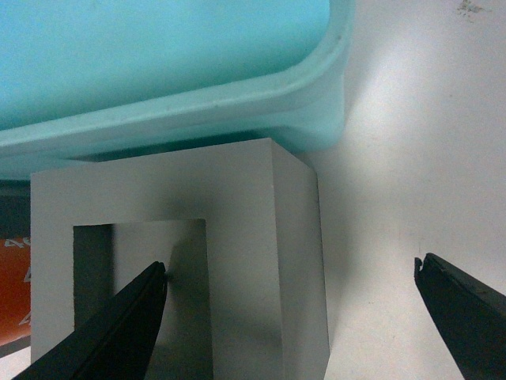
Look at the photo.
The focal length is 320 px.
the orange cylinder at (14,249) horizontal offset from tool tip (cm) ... 11.2 to the left
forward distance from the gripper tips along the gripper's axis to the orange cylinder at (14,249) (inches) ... 1.2
